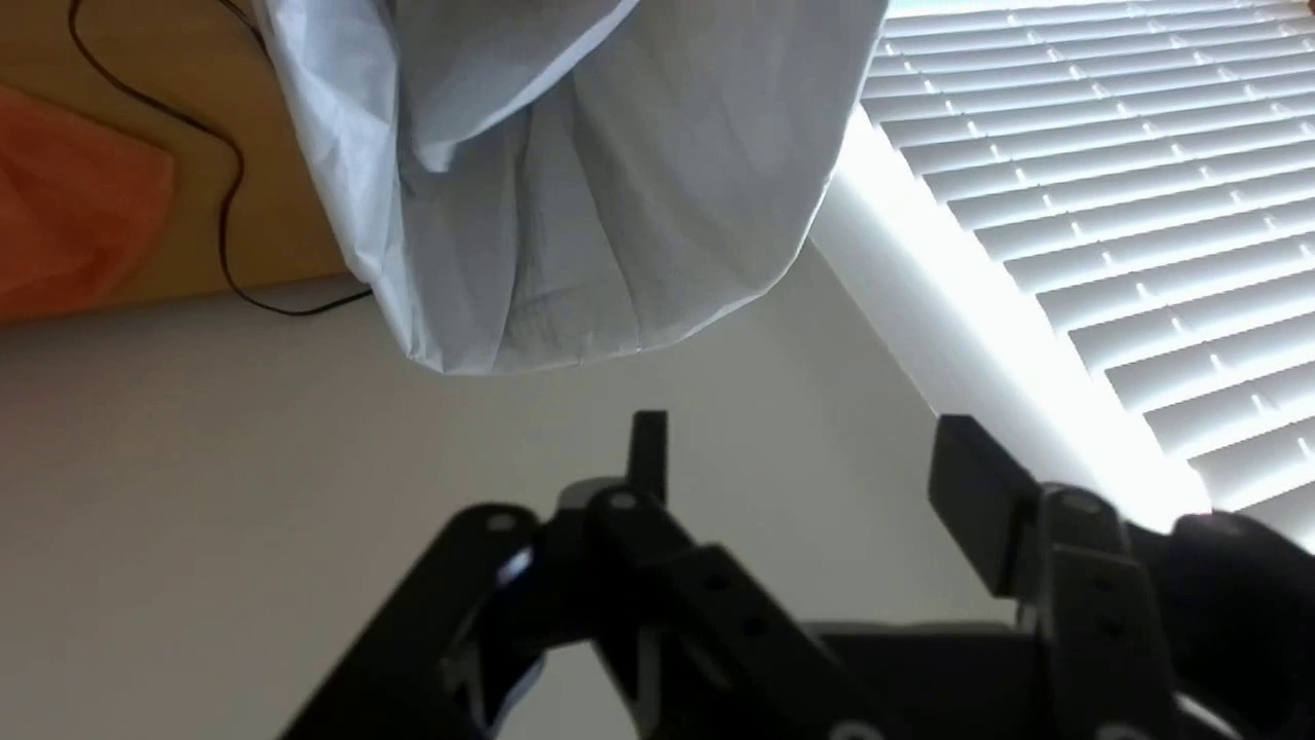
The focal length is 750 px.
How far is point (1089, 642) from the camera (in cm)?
8.3
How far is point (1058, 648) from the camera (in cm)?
8.2
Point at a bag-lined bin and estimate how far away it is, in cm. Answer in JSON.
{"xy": [698, 206], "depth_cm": 39.5}
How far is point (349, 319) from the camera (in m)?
0.659
